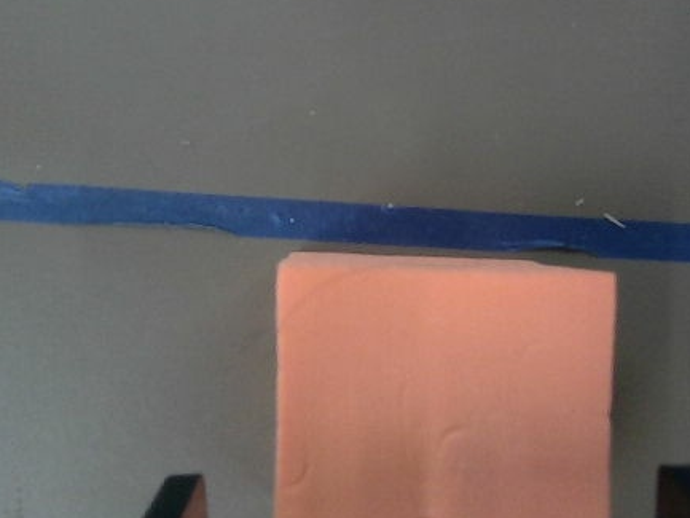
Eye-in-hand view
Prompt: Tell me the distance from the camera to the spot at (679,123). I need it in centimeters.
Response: 18.3 cm

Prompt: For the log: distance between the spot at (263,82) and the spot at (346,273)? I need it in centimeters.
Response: 7.4 cm

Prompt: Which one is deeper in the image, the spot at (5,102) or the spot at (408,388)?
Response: The spot at (5,102)

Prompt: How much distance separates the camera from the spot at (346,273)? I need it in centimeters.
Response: 12.6 cm

